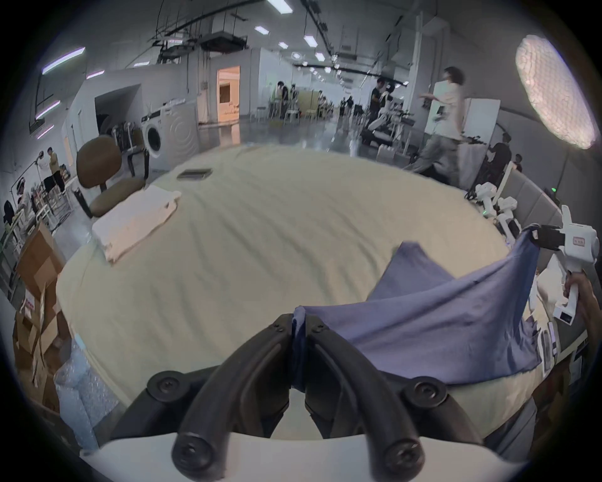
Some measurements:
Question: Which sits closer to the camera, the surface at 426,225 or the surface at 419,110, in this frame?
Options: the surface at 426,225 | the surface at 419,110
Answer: the surface at 426,225

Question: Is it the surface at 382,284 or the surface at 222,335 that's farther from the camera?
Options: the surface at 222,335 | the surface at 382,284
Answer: the surface at 382,284

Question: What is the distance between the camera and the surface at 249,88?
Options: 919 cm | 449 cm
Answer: 449 cm

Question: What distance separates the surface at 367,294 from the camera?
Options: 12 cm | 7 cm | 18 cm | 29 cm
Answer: 29 cm

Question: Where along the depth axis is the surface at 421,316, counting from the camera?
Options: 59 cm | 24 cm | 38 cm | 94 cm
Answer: 24 cm

